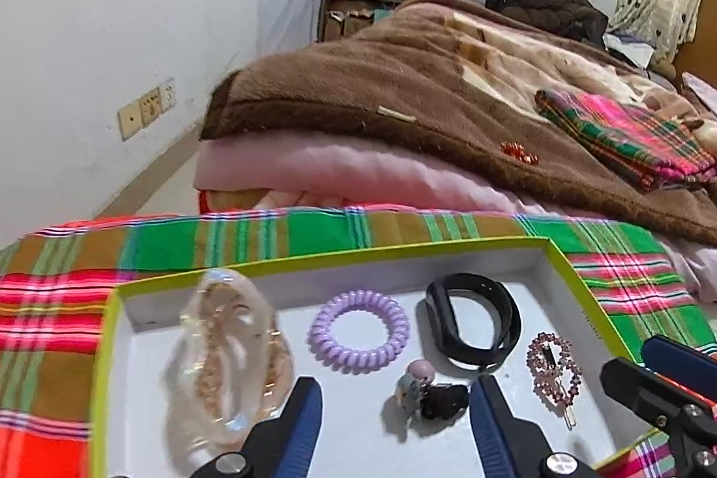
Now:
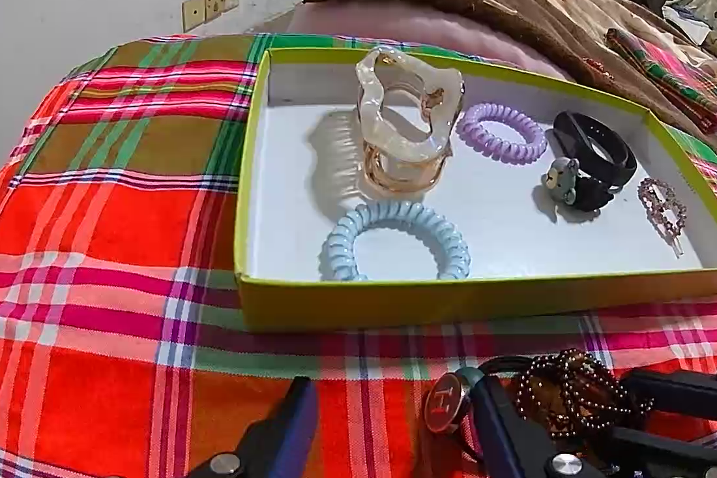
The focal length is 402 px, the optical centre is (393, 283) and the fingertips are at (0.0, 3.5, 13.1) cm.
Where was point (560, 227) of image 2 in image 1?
[408, 448]
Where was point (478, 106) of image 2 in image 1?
[335, 299]
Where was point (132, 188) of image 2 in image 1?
[37, 436]
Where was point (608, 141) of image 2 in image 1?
[495, 296]
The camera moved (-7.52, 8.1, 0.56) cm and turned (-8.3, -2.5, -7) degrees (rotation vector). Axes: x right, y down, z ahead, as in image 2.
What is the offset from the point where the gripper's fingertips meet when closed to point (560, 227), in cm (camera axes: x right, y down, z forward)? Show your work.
Match in image 1: (408, 448)
Lens distortion: too large to triangulate
Estimated depth: about 18.9 cm
Right of the camera: about 8.4 cm
Down from the camera: about -2.8 cm
Offset = (right, down, depth) - fingertips = (8.4, -2.8, 18.9) - (0.0, 3.5, 13.1) = (8.4, -6.3, 5.8) cm
If I closed now, would that point be between the fingertips? no
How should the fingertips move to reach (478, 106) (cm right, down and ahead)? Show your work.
Match in image 1: (335, 299)
Lens distortion: too large to triangulate
Estimated depth: about 22.2 cm
Right of the camera: about 5.1 cm
Down from the camera: about -10.7 cm
Offset = (right, down, depth) - fingertips = (5.1, -10.7, 22.2) - (0.0, 3.5, 13.1) = (5.1, -14.2, 9.1) cm
If I closed now, would that point be between the fingertips? no
